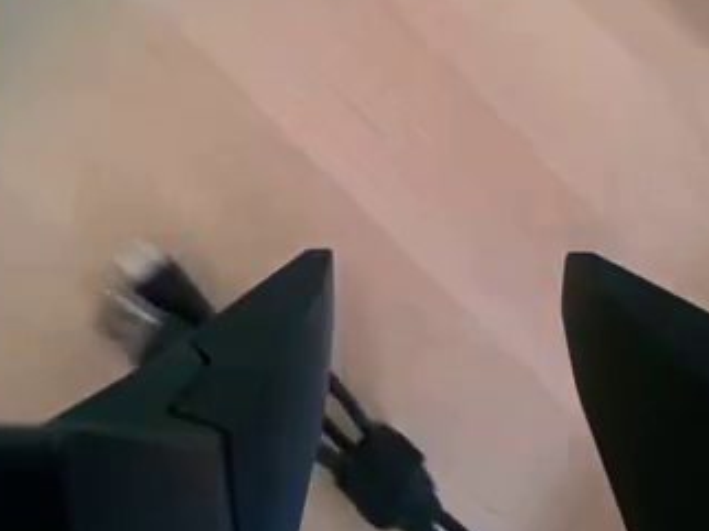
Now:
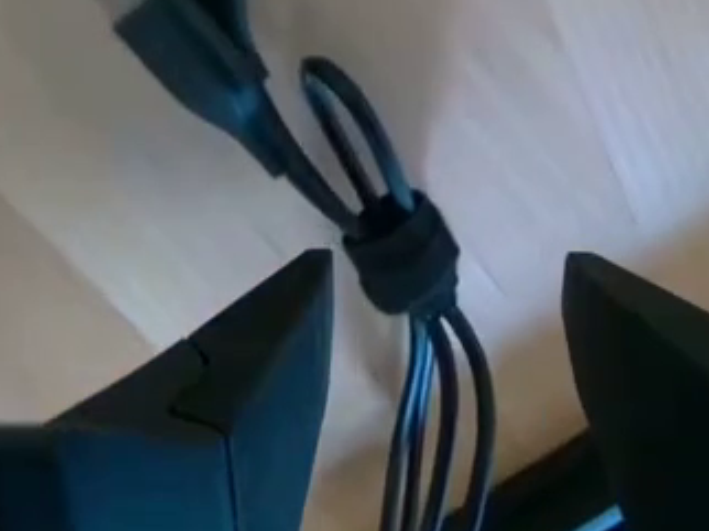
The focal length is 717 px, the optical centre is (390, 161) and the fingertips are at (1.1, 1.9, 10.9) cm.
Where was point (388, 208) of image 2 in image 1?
[363, 443]
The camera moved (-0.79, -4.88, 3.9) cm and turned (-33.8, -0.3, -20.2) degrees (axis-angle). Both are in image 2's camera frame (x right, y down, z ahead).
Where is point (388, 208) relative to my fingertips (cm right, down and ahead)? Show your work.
Match in image 1: (363, 443)
Lens distortion: small
Corrected for the turn = (363, 443) rotated by (33.8, 0.3, 20.2) degrees = (350, -12)
Disparity in y = -12 - 208 = -220 px
Pixels from centre = -12 - 161 = -173 px
Depth = (focal length * move down - pixels from centre * move ahead) / disparity = (717 * (-4.88) - (-173) * 3.9) / (-220) = (-3498.96 - (-674.7)) / (-220) = -2824.26 / (-220) = 12.8 cm
Right of the camera = (x - centre x) * depth / focal length = (388 - 390) * 12.8 / 717 = 0.0 cm
Down from the camera = (y - centre y) * depth / focal length = (208 - 161) * 12.8 / 717 = 0.8 cm
Offset = (right, down, depth) - fingertips = (0.0, 0.8, 12.8) - (1.1, 1.9, 10.9) = (-1.1, -1.1, 1.9) cm
Would closing now pinch that exact spot? no
